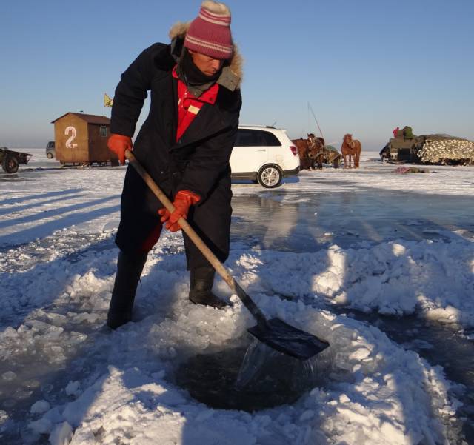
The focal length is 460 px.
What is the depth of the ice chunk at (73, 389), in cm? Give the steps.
Edge pixels: (65, 388), (80, 388)
Physical span ~ 7.4 cm
Apparent span = 80 - 65 = 15 px
Distance = focal length * physical span / apparent span = 460 * 7.4 / 15 = 226.9 cm
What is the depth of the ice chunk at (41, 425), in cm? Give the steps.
Edge pixels: (28, 425), (52, 425)
Physical span ~ 9.7 cm
Apparent span = 52 - 28 = 24 px
Distance = focal length * physical span / apparent span = 460 * 9.7 / 24 = 185.9 cm
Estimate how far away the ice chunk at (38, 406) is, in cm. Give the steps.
Edge pixels: (29, 411), (50, 405)
Physical span ~ 9.3 cm
Apparent span = sqrt((50 - 29)**2 + (411 - 405)**2) = 22 px
Distance = focal length * physical span / apparent span = 460 * 9.3 / 22 = 194.5 cm
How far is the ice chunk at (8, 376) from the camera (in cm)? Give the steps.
Edge pixels: (1, 376), (16, 376)
Physical span ~ 7.7 cm
Apparent span = 16 - 1 = 15 px
Distance = focal length * physical span / apparent span = 460 * 7.7 / 15 = 236.1 cm
